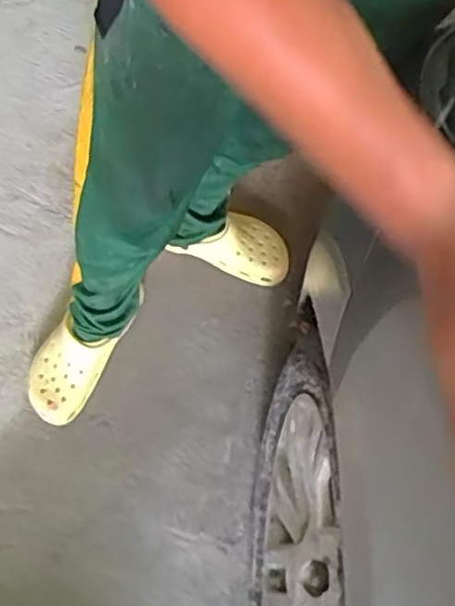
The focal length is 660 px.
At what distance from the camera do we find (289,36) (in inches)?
14.67

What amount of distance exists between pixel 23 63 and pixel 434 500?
1.335 m

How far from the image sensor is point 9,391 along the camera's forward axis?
3.837 ft

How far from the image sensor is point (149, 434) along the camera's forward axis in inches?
46.63

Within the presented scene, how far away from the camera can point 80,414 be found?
1176 mm

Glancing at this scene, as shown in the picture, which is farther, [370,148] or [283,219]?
[283,219]

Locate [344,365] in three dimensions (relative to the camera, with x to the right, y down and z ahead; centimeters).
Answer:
(9.4, 4.7, 59.4)

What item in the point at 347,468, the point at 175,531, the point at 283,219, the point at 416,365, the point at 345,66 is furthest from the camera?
the point at 283,219

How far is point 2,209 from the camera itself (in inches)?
50.57

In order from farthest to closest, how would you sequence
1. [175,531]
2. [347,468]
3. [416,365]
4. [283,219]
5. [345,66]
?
[283,219] → [175,531] → [347,468] → [416,365] → [345,66]

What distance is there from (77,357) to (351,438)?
67.7 cm

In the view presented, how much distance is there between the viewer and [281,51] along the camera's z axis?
375 millimetres

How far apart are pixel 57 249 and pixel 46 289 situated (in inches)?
3.36

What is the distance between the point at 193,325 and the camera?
1267mm

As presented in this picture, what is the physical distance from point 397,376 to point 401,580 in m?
0.126

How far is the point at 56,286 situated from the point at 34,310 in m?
0.062

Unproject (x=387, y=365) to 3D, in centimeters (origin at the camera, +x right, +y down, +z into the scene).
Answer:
(11.4, 4.1, 52.5)

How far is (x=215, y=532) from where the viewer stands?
44.95 inches

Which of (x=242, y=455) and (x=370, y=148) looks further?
(x=242, y=455)

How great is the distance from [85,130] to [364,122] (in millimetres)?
465

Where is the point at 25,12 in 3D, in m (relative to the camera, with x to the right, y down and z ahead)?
(-0.484, -0.698, 1.455)

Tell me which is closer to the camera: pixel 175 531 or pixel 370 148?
pixel 370 148

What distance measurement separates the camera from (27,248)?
50.00 inches
